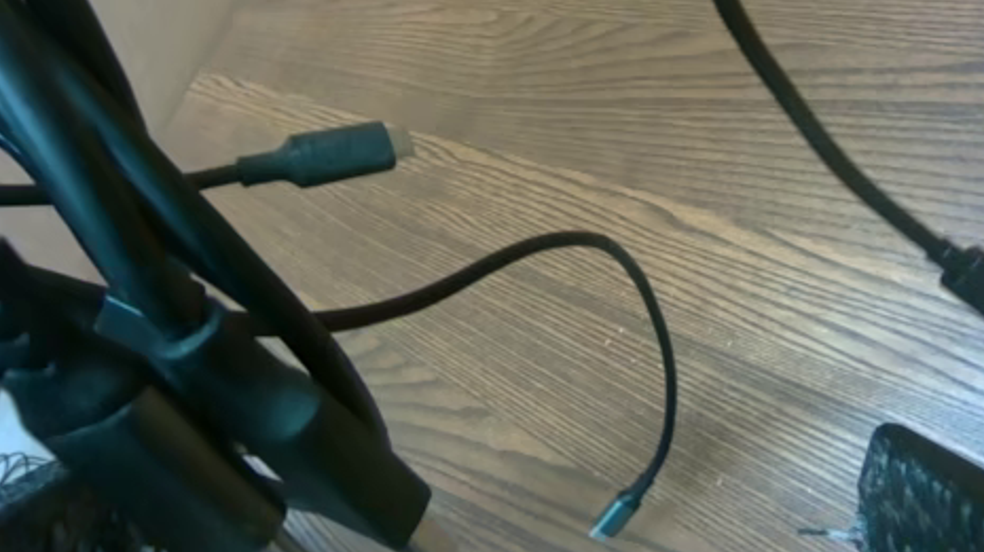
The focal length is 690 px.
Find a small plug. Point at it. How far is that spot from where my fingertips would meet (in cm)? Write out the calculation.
Where the fingertips would meet: at (530, 456), depth ≈ 9.5 cm
Small plug: at (614, 517), depth ≈ 35.9 cm
Ahead = object depth - fingertip depth = 35.9 - 9.5 = 26.4 cm
Right of the fingertips ≈ 4.3 cm
Down from the fingertips ≈ 12.9 cm
Straight-line distance = √(ahead² + right² + down²) = √(26.4² + 4.3² + 12.9²) = 29.7 cm
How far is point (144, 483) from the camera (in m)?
0.08
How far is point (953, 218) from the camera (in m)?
0.33
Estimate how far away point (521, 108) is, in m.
0.53
